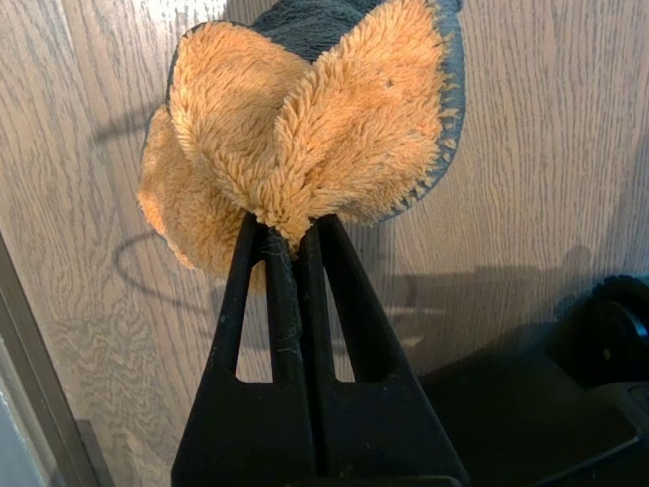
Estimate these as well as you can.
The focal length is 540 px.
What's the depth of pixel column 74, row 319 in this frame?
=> around 21.0 inches
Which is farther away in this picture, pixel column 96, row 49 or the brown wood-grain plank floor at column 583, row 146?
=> the brown wood-grain plank floor at column 583, row 146
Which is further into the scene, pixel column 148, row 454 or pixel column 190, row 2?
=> pixel column 148, row 454
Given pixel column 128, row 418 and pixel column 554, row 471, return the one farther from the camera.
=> pixel column 128, row 418
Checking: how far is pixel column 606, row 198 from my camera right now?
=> around 21.2 inches
